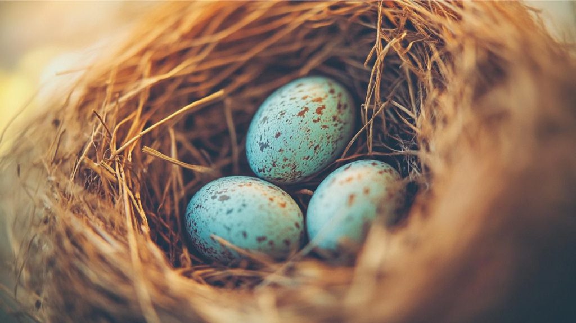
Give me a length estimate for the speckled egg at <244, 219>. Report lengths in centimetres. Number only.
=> 2.8
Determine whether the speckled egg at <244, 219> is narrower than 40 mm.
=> yes
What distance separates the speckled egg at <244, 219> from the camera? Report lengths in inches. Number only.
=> 3.9
